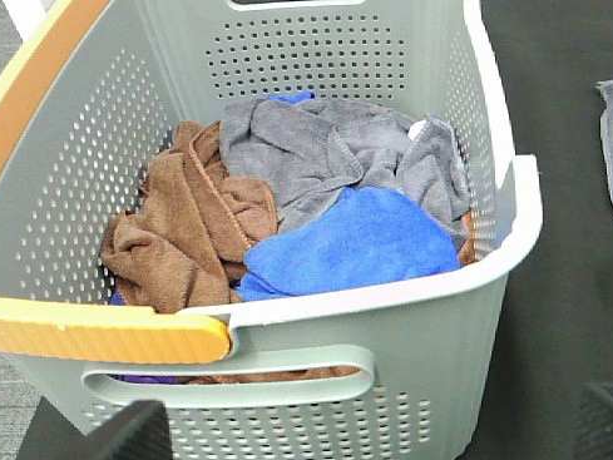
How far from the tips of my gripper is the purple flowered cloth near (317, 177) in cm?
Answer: There isn't a purple flowered cloth in this view.
Locate a blue cloth with one point.
Answer: (351, 240)
How far from the camera would you say the grey cloth near (334, 151) is in cm?
Answer: Approximately 48.2 cm.
Does the end effector need a leftward or rightward shift to align with the brown cloth near (183, 231)?
Answer: Left.
